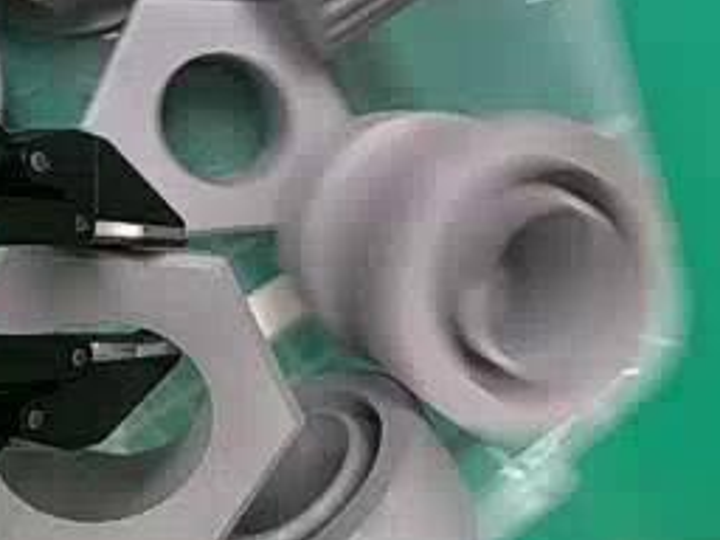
How much distance separates the camera from the spot at pixel <229, 198> (cm)? Reply in plain English. -> Around 26.9 cm.
Which lies at a shorter distance from the camera: the spot at pixel <690, 307> or the spot at pixel <293, 139>? Reply in plain English. -> It's the spot at pixel <293, 139>.
Is the camera closer to the spot at pixel <220, 18> than to the spot at pixel <617, 530>? Answer yes or no. -> yes
Not the pixel distance, the real one: how far is the spot at pixel <293, 139> from the spot at pixel <229, 198> (cm)? Reply in plain English. -> The distance is about 3.8 cm.
If I drew a straight line from the spot at pixel <693, 378> to the spot at pixel <220, 18>, how long would it be (cm)? Reply in plain English. -> Looks like 41.3 cm.
Tell me if the spot at pixel <690, 66> is farther away than the spot at pixel <693, 378>. Answer yes or no. -> no
